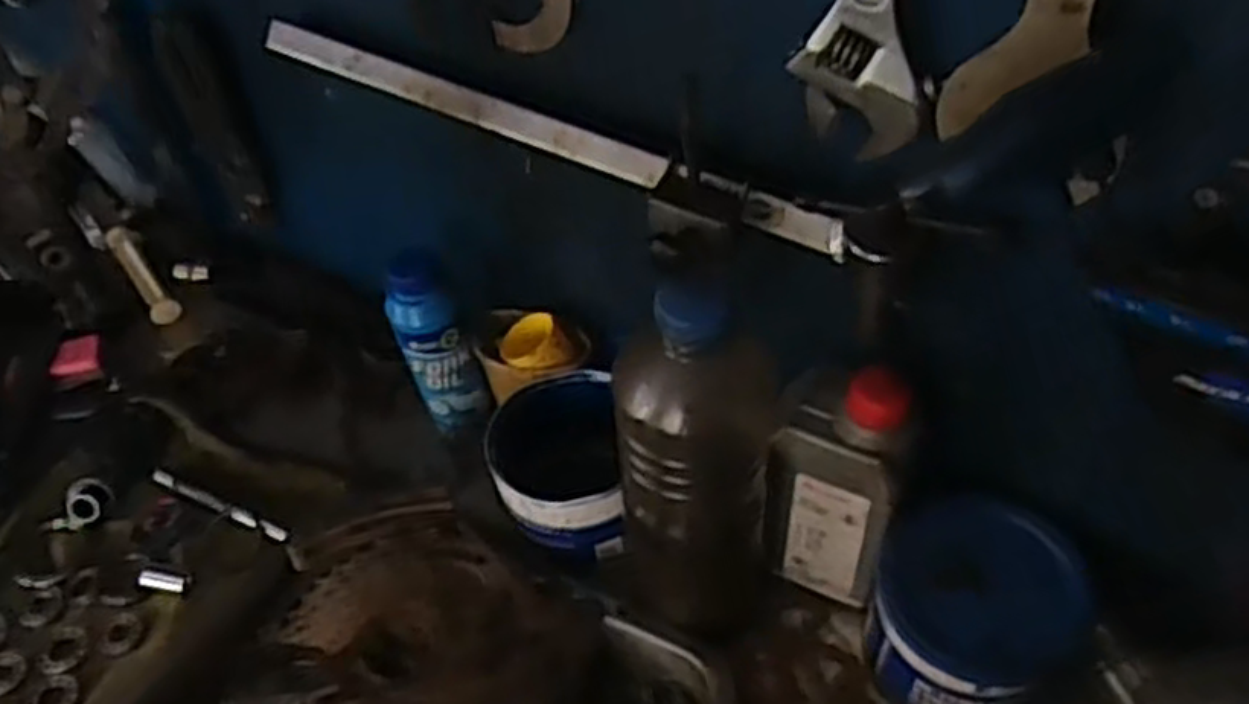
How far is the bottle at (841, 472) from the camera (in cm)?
60.3
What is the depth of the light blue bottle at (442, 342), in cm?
71.2
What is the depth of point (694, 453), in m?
0.52
